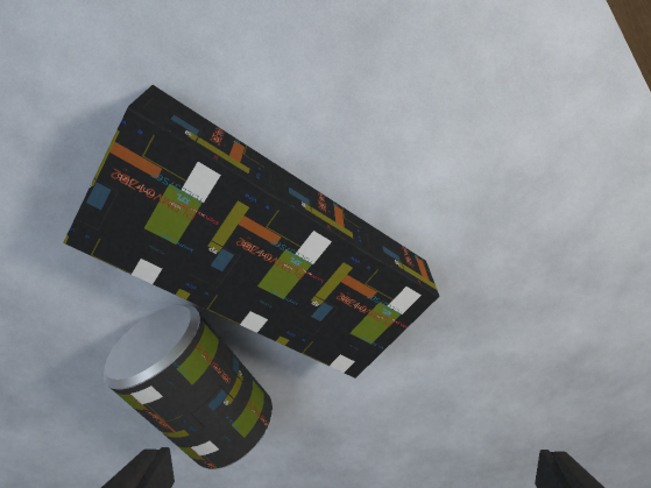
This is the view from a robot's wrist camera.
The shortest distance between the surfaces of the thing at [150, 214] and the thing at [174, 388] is 2.1 cm.
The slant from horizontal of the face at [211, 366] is 66 degrees.
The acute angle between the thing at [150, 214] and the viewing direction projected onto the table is 52 degrees.
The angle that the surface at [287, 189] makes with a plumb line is 0 degrees.
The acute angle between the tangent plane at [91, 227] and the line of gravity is 90 degrees.
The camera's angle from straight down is 31 degrees.
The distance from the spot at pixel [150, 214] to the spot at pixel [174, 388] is 11.4 cm.
